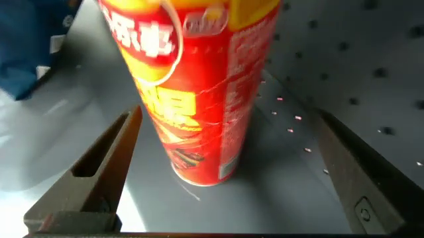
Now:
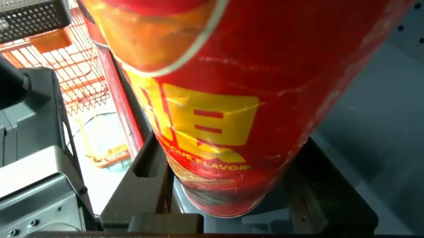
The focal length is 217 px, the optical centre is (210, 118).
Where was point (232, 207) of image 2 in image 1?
on the gripper
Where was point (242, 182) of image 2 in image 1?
on the gripper
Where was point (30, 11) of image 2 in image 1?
out of view
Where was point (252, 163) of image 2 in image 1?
on the gripper
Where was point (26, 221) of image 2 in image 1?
out of view
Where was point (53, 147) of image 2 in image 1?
out of view
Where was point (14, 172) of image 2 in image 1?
out of view
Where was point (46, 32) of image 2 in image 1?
out of view
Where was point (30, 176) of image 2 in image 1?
out of view
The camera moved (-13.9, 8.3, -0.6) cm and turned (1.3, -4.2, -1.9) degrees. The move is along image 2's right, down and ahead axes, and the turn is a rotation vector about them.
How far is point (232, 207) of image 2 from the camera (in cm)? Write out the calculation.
Match in image 1: it moves with the camera, so can't triangulate
Depth by eye ≈ 10.5 cm
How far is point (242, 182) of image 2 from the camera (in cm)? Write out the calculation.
Match in image 1: it moves with the camera, so can't triangulate
Depth by eye ≈ 7.8 cm
